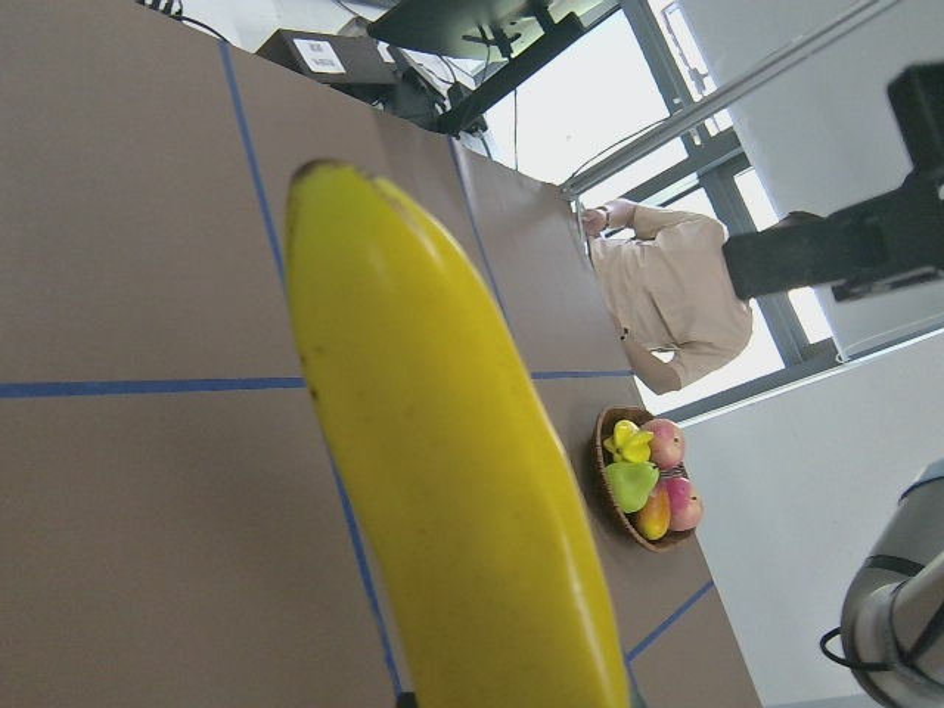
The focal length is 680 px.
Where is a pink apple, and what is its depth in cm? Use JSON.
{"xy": [686, 509], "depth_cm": 107.0}
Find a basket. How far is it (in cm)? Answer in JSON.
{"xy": [614, 413], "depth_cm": 109.1}
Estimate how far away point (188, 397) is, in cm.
54.7
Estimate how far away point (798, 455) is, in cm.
215.3
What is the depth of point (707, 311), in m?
2.058
